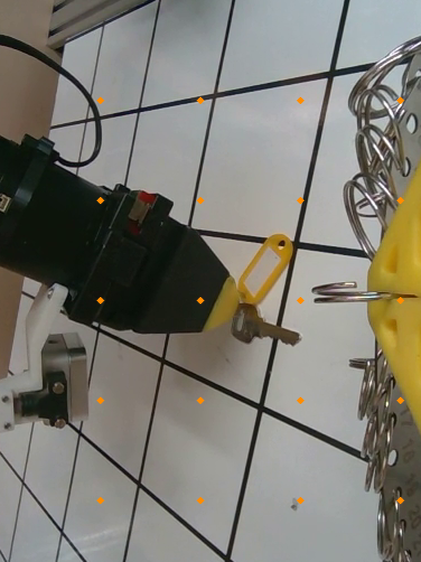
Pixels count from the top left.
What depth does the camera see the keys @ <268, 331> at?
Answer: 27 cm
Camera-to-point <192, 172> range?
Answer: 34 cm
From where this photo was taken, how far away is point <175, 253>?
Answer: 22 cm
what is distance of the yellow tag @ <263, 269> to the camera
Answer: 27 cm
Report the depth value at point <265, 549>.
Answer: 25 cm
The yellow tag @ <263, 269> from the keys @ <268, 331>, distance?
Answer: 4 cm
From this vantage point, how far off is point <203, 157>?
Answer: 33 cm
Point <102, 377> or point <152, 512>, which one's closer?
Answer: Point <152, 512>
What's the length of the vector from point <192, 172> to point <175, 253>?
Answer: 13 cm
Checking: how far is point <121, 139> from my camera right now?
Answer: 42 cm
